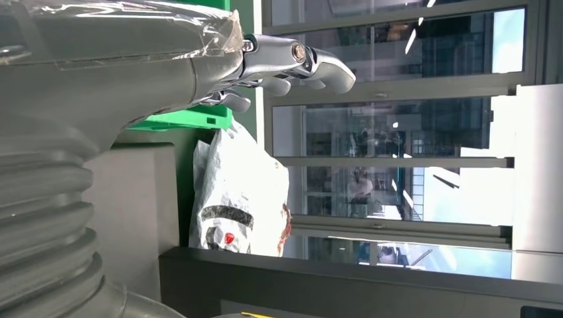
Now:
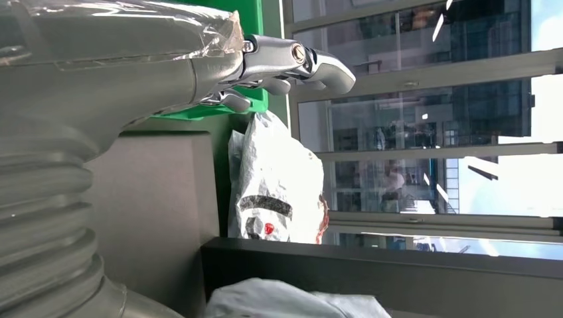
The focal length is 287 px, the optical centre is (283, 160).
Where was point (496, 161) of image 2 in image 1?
[458, 172]
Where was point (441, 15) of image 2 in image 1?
[414, 30]
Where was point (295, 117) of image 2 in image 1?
[269, 121]
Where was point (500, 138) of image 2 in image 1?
[462, 149]
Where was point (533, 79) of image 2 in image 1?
[492, 97]
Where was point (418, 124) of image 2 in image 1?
[388, 132]
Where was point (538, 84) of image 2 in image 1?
[496, 103]
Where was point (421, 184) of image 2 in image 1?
[389, 190]
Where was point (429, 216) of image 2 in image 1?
[393, 222]
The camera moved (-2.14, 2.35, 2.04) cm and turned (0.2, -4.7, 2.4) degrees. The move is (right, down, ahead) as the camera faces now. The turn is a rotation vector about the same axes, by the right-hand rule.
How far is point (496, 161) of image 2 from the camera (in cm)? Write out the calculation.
Same point in image 1: (458, 172)
Lens distortion: small
Without the rotation = (458, 172) rotated by (-0.2, 4.7, -2.4) degrees = (492, 165)
Parallax in x = 492 - 496 = -4 px, too small to triangulate
Depth ~ 188.4 cm
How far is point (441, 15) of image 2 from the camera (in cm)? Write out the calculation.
Same point in image 1: (414, 30)
Lens distortion: small
Without the rotation = (414, 30) rotated by (-0.2, 4.7, -2.4) degrees = (437, 20)
Parallax in y = 20 - 15 = 5 px, too small to triangulate
Depth ~ 195.7 cm
